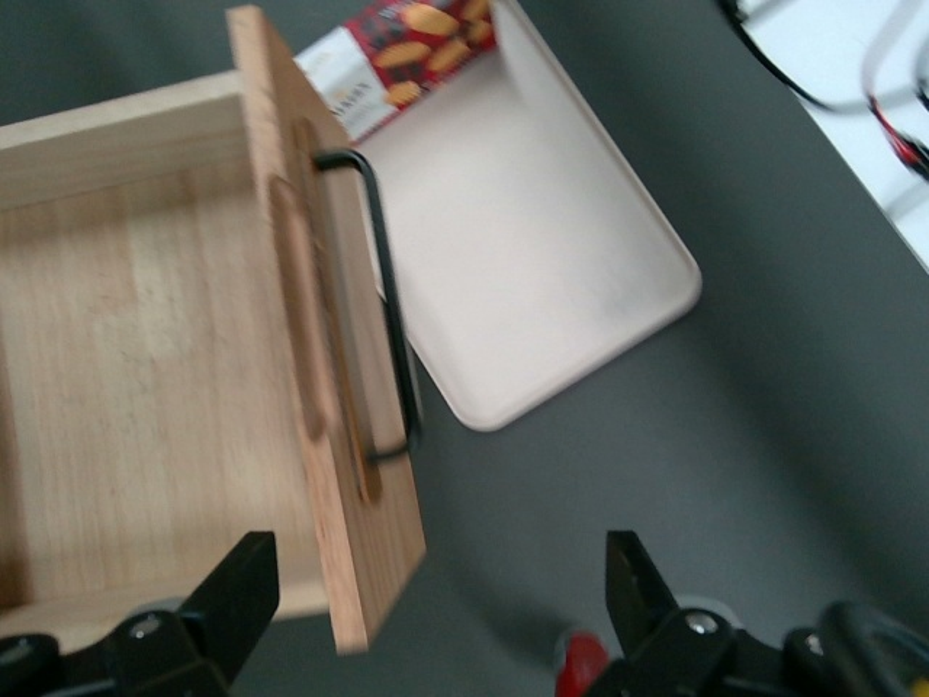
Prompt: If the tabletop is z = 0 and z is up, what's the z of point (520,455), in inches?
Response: Its height is 0.0 inches.

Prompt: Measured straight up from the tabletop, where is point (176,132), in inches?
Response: Its height is 10.1 inches.

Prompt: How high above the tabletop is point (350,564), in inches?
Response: Its height is 12.6 inches.

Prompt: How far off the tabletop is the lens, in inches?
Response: It's 21.5 inches up.

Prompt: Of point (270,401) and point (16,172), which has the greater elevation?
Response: It's point (16,172).

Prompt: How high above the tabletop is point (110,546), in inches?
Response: It's 8.9 inches up.

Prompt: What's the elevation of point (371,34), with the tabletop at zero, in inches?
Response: Its height is 4.2 inches.

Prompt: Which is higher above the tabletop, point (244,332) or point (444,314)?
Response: It's point (244,332).

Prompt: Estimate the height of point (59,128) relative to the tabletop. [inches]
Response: Its height is 10.9 inches.

